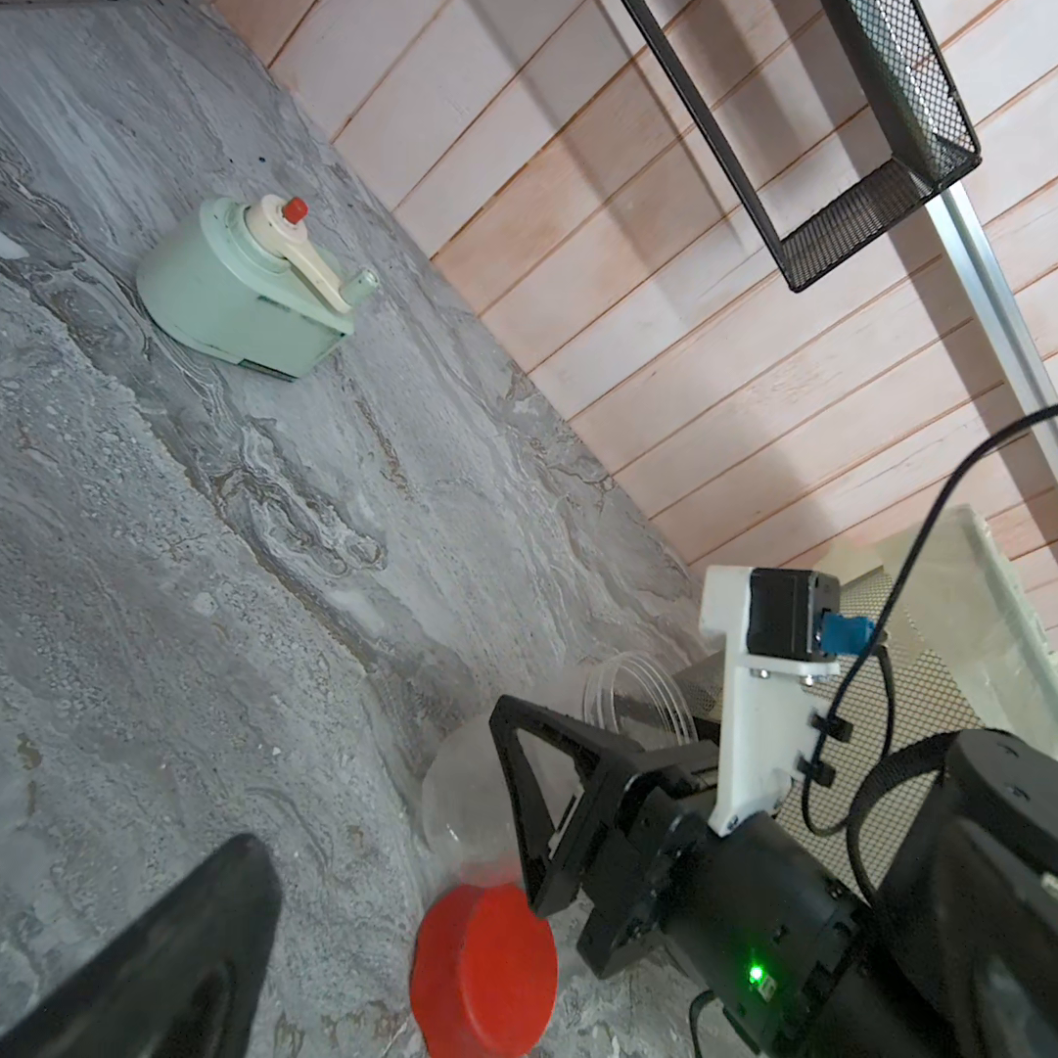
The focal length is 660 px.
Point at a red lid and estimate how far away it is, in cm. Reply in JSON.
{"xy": [484, 966], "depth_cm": 29.3}
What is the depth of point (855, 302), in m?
0.607
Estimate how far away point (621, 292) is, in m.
0.616
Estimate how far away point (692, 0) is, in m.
0.499
